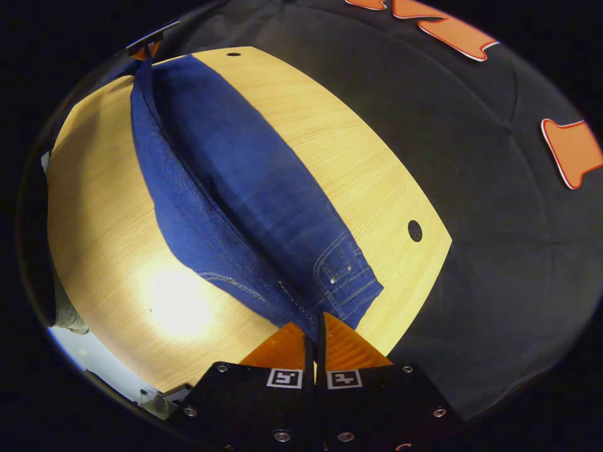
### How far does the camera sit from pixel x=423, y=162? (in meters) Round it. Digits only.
0.41

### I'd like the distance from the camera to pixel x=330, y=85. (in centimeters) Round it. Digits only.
43

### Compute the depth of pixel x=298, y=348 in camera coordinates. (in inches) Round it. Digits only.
3

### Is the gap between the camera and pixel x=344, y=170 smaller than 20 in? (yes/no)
yes

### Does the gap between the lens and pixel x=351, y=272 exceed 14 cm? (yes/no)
yes

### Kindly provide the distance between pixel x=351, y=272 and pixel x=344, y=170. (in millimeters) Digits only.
224

